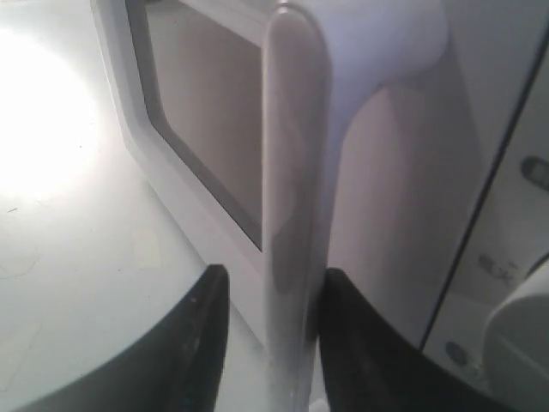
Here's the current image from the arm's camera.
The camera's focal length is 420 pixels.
- What distance is the surface at <164, 224> from the camera at, in cm?
- From the lens, the surface at <164, 224> is about 33.9 cm away.
- What distance is the surface at <186, 312> from the camera at, in cm?
- From the lens, the surface at <186, 312> is about 8.9 cm away.
- What distance is the surface at <136, 267> from the camera at, in cm?
- From the lens, the surface at <136, 267> is about 30.4 cm away.
- What distance is the surface at <105, 154> from the camera at, in cm?
- From the lens, the surface at <105, 154> is about 41.5 cm away.
- What distance is the surface at <125, 239> from the camera at, in cm?
- From the lens, the surface at <125, 239> is about 32.4 cm away.
